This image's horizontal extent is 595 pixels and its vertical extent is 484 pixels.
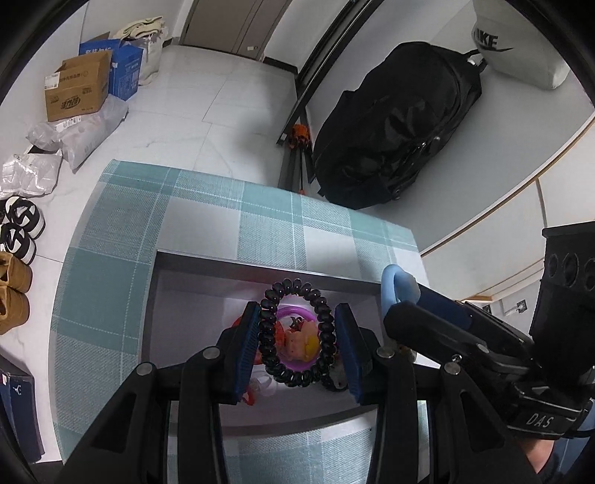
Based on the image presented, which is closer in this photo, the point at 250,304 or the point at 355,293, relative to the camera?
the point at 250,304

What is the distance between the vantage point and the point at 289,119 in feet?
2.984

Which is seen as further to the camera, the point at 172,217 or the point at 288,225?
the point at 288,225

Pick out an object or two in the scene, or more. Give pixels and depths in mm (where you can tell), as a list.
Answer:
- black spiral hair tie (295, 374)
- grey open box (185, 268): 128 mm
- large black bag (394, 123): 330 mm

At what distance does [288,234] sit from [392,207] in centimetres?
37.6

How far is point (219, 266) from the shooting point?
130 mm

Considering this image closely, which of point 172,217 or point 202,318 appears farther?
point 172,217

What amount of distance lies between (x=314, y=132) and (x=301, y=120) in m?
0.199

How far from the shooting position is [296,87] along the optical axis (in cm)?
154.0

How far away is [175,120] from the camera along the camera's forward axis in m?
0.804

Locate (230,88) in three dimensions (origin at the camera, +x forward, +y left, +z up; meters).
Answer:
(1.126, 0.418, 1.047)

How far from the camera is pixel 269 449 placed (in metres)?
0.128

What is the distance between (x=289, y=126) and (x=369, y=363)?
106.1cm

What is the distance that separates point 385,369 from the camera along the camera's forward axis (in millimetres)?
69

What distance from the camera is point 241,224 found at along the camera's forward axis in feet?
0.712

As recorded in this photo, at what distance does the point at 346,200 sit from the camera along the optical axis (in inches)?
19.46

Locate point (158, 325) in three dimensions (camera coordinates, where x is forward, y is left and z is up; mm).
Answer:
(139, 101, -52)

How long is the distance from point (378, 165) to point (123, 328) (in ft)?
1.509
